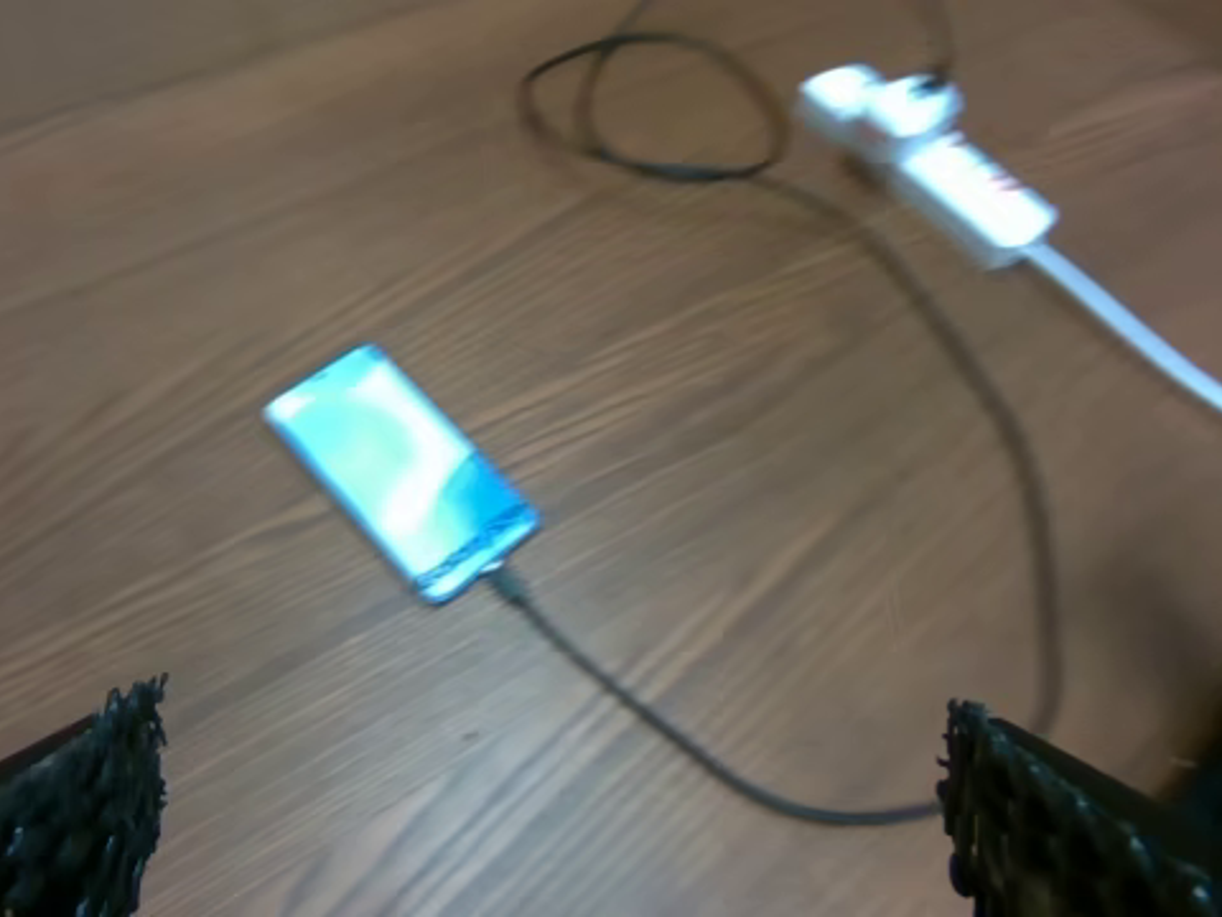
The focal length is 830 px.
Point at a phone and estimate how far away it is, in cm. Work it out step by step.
Position in the image: (375, 441)
Edges: (350, 514), (450, 423)
Size in pixels = sqrt((450 - 350)**2 + (514 - 423)**2) = 135 px
Real size ~ 7.5 cm
Distance = focal length * real size / size in pixels = 830 * 7.5 / 135 = 46.1 cm
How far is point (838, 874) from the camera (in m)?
0.381
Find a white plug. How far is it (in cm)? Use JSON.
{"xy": [884, 118], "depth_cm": 58.4}
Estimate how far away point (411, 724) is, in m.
0.397
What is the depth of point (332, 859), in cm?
36.5
